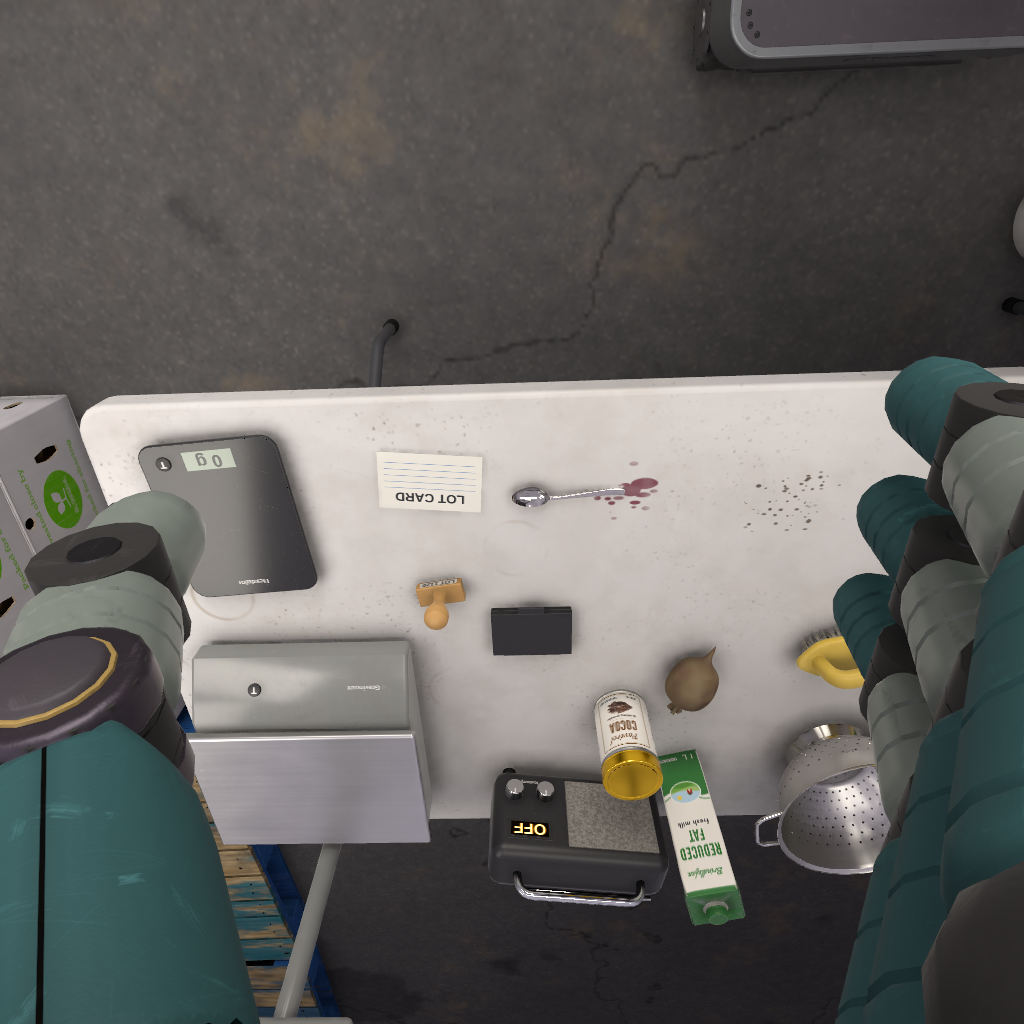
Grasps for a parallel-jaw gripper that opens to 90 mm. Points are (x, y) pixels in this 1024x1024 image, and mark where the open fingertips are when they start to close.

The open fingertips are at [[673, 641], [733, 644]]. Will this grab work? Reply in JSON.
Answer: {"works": false, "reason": "misses"}

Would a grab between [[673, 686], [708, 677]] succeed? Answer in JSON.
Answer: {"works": false, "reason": "too_narrow"}

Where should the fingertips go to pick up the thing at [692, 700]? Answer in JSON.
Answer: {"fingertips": [[659, 689], [722, 674]]}

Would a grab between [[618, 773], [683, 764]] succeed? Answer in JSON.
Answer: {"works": false, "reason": "finger_hits_object"}

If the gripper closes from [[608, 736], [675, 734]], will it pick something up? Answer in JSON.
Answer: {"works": false, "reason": "slips"}

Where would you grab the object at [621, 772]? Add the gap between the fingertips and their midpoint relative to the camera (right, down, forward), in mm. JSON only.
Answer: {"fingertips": [[597, 765], [662, 757]], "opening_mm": 90, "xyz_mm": [162, 344, 874]}

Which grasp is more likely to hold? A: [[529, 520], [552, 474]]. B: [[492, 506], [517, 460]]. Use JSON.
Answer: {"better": "A", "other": "misses"}

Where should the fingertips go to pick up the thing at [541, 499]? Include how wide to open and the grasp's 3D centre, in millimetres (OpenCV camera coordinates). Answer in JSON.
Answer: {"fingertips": [[503, 488], [556, 505]], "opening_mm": 70, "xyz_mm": [23, -18, 785]}

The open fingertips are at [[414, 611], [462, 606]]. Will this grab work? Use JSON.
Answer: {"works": true}

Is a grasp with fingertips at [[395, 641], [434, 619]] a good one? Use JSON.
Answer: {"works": false, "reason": "finger_hits_object"}

